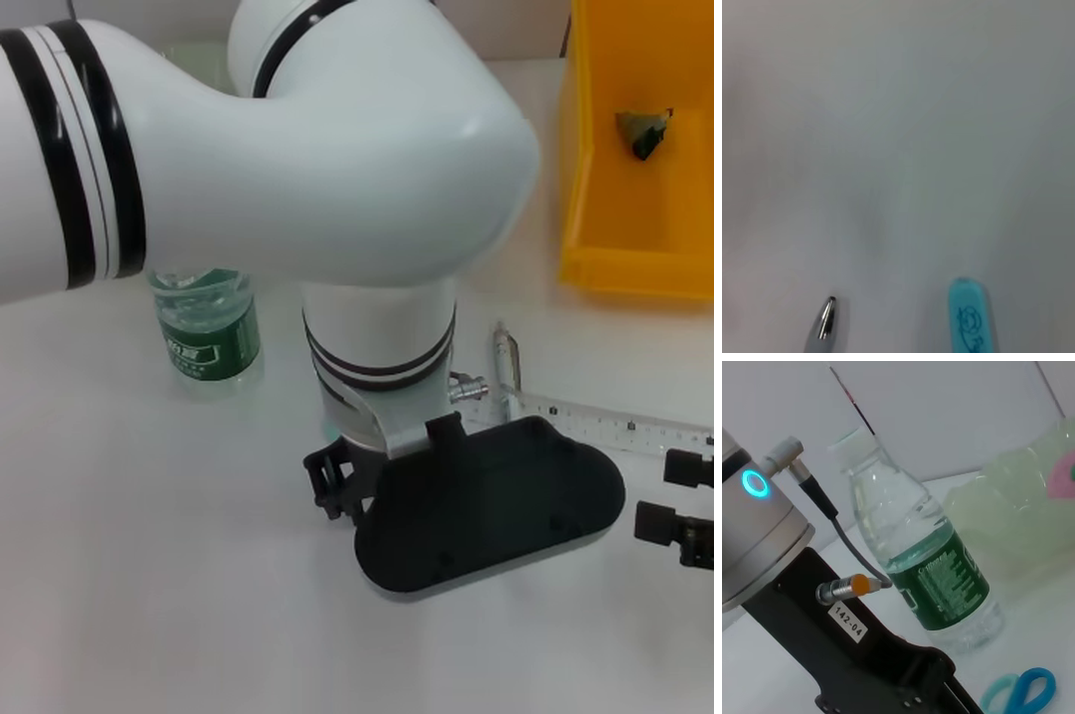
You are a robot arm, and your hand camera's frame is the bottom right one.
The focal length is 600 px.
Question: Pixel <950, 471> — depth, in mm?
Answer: roughly 914 millimetres

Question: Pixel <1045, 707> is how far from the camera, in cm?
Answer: roughly 33.7 centimetres

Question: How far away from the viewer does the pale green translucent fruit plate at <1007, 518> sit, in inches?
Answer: roughly 23.2 inches

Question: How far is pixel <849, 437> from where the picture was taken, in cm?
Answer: roughly 39.9 centimetres

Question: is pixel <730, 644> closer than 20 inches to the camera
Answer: no

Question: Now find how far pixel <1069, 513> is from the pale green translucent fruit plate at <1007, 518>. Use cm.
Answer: roughly 11.7 centimetres

